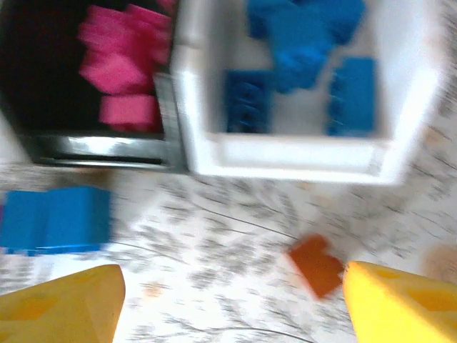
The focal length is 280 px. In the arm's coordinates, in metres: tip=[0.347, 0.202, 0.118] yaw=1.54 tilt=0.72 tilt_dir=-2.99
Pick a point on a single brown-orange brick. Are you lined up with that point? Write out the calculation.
Single brown-orange brick: at (318, 265)
Spot straight below the gripper: (256, 263)
Error right in the picture ~ 0.040 m
Error up in the picture ~ -0.002 m
Picture right, in the arm's axes = (cos(yaw), sin(yaw)) = (cos(1.54), sin(1.54)) = (0.031, 1.000)
Picture up, in the arm's axes = (-sin(yaw), cos(yaw)) = (-1.000, 0.031)
Move = error right * picture right + error up * picture up = 0.040 * (0.031, 1.000) + (-0.002) * (-1.000, 0.031) = (0.003, 0.040) m
New position = tip + move = (0.347, 0.202) + (0.003, 0.040) = (0.350, 0.242) m
Length of the move = sqrt(0.003**2 + 0.040**2) = 0.040 m
Lined up (within 0.02 m)? 0.040 >= 0.02, so no
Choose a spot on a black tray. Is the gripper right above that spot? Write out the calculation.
Black tray: at (100, 146)
Spot straight below the gripper: (256, 263)
Error right in the picture ~ -0.092 m
Error up in the picture ~ 0.073 m
Picture right, in the arm's axes = (cos(yaw), sin(yaw)) = (cos(1.54), sin(1.54)) = (0.031, 1.000)
Picture up, in the arm's axes = (-sin(yaw), cos(yaw)) = (-1.000, 0.031)
Move = error right * picture right + error up * picture up = -0.092 * (0.031, 1.000) + 0.073 * (-1.000, 0.031) = (-0.076, -0.090) m
New position = tip + move = (0.347, 0.202) + (-0.076, -0.090) = (0.271, 0.112) m
Length of the move = sqrt((-0.076)**2 + (-0.090)**2) = 0.118 m
Lined up (within 0.02 m)? 0.118 >= 0.02, so no
